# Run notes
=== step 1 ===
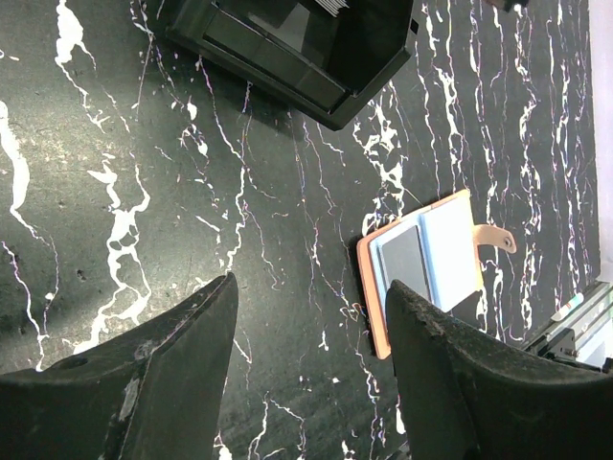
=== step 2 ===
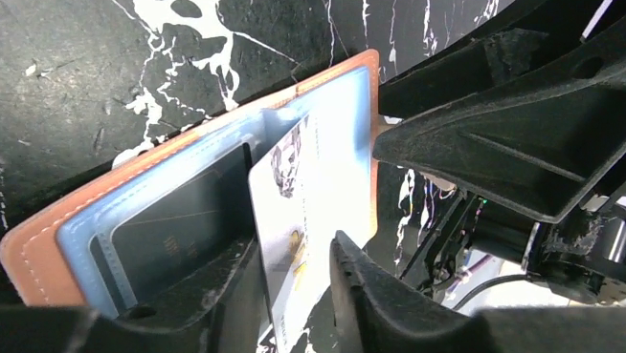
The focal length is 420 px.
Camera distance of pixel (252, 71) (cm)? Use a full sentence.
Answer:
Pixel (252, 71) lies at roughly 13.7 cm from the camera.
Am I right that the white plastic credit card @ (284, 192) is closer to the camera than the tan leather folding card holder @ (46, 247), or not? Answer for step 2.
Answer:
no
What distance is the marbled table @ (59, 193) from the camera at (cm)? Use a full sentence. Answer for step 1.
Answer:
The camera depth at the marbled table @ (59, 193) is 20.2 cm.
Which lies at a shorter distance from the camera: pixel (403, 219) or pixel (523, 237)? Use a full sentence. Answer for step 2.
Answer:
Depth-wise, of pixel (403, 219) and pixel (523, 237), the nearer is pixel (403, 219).
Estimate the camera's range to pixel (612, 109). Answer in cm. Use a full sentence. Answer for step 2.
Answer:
The distance from the camera to pixel (612, 109) is 14.5 cm.
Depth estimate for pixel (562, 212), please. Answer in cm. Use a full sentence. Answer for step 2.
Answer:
Relative to the camera, pixel (562, 212) sits at a depth of 16.7 cm.
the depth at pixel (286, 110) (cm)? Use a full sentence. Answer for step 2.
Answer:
From where the picture was taken, pixel (286, 110) is about 14.5 cm away.
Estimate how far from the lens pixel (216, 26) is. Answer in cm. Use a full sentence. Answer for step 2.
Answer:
Along the camera's viewing axis, pixel (216, 26) is 12.1 cm out.
